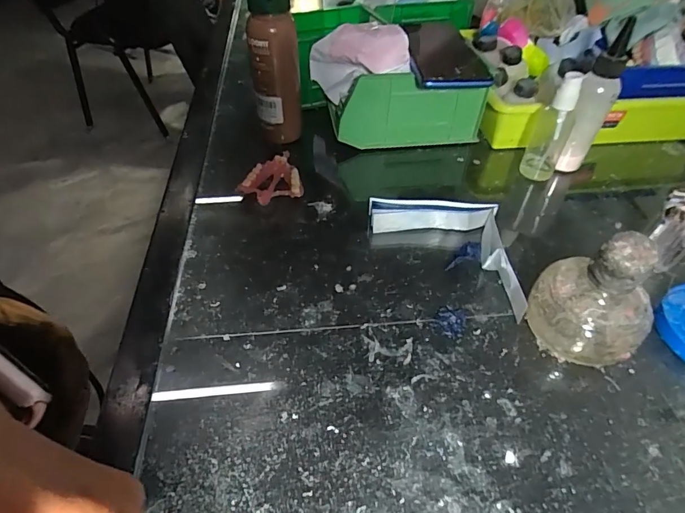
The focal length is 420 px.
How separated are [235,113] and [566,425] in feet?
1.587

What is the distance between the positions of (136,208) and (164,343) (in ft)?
4.749

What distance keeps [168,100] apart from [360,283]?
232.6 cm

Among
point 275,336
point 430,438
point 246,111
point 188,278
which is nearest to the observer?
point 430,438

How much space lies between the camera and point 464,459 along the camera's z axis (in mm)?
260

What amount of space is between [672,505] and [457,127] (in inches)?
15.12

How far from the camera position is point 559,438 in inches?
10.66

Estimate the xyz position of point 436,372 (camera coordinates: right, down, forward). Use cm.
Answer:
(6.7, 8.3, 30.1)

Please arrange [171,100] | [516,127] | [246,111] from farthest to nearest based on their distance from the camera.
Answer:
[171,100] > [246,111] > [516,127]

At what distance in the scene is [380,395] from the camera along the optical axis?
0.945 ft

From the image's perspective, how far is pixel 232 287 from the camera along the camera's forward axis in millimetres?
349

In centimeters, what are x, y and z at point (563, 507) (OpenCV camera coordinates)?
(12.8, 14.5, 24.4)

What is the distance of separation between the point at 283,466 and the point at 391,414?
7.6cm

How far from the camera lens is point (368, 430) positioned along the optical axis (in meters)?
0.272

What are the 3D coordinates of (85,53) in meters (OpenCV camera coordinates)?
(-1.334, -1.056, 2.190)

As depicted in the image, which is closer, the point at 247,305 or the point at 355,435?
the point at 355,435

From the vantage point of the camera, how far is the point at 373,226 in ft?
1.284

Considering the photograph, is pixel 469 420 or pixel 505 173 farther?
pixel 505 173

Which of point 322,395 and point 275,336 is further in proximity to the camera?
point 275,336

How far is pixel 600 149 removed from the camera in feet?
1.661

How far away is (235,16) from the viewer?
82.2 cm

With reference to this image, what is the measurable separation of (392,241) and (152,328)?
0.727ft

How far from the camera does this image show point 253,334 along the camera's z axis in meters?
0.321
